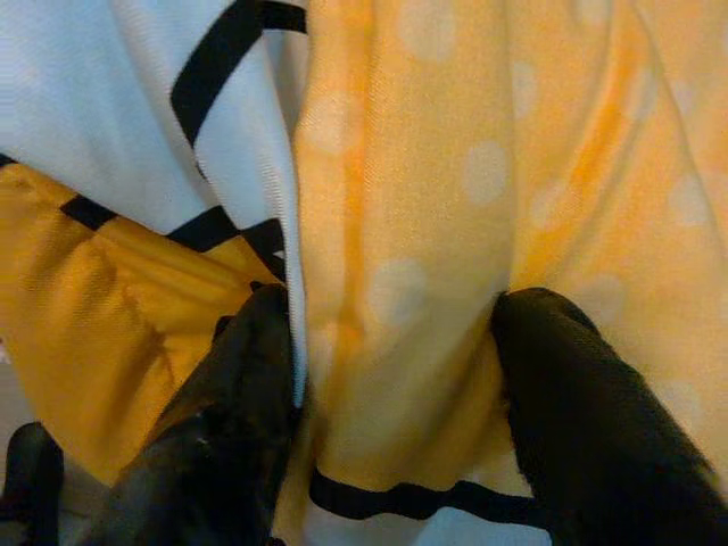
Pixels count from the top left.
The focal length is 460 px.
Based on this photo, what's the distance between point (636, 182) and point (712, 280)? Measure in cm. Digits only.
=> 2.7
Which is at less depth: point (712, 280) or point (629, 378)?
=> point (629, 378)
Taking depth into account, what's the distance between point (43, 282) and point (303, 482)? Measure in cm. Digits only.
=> 6.8
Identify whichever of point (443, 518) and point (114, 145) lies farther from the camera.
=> point (443, 518)
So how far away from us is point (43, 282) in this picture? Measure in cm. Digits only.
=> 9.6
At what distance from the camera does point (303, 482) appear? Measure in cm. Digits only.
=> 8.9
